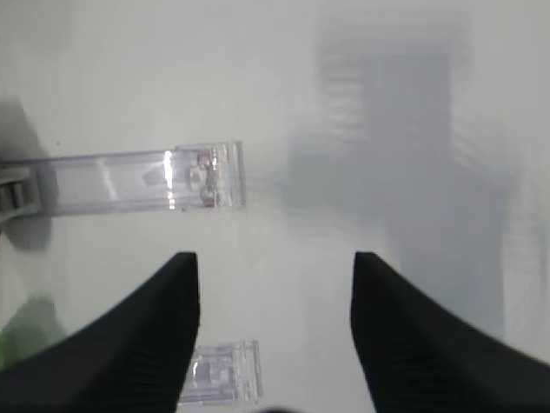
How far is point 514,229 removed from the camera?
26.1 centimetres

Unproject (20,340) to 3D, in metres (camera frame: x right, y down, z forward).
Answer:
(-0.157, 0.082, 0.267)

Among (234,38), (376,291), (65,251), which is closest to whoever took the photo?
(376,291)

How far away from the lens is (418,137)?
0.246 metres

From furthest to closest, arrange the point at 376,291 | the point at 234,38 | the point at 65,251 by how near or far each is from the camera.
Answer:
the point at 65,251, the point at 234,38, the point at 376,291

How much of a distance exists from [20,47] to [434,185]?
246mm

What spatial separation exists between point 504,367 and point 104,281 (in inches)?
9.39

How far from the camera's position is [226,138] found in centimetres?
24.3

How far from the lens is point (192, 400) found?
0.278 metres

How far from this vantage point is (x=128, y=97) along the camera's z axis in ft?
0.775

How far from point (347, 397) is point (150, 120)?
0.699 feet

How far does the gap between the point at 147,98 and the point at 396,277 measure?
0.185 meters

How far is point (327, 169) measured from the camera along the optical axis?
249 mm

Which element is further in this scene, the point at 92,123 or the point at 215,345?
the point at 215,345

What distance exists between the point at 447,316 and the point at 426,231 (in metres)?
0.183

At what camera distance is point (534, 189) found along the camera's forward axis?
256 millimetres

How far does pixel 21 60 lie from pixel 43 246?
0.347ft

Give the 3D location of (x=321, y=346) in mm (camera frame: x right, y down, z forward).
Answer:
(29, 89, 273)

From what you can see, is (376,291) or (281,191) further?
(281,191)

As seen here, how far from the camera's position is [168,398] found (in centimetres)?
9.4

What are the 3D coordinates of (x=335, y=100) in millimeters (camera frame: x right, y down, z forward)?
(35, -60, 240)

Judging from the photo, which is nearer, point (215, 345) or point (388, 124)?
point (388, 124)

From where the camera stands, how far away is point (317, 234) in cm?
25.7
